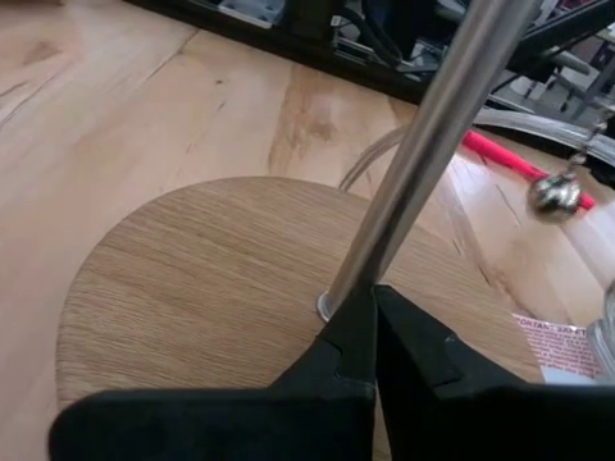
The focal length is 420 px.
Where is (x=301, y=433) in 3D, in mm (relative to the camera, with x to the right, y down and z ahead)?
(0, 18, 36)

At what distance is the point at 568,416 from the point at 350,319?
0.164 ft

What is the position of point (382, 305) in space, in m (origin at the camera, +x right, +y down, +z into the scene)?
(0.017, 0.016, 0.090)

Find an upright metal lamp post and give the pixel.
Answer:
[427,153]

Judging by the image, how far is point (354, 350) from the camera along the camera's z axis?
2.72 inches

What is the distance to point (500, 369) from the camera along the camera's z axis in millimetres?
63

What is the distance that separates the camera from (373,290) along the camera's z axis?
10.0 cm

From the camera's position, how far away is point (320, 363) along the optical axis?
65mm

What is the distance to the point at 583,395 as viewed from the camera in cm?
3.4

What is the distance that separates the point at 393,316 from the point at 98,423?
0.06 meters

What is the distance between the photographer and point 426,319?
0.08m

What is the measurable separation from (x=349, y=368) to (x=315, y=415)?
0.095 ft

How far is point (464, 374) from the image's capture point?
60 millimetres

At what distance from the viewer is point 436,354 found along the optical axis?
0.07m
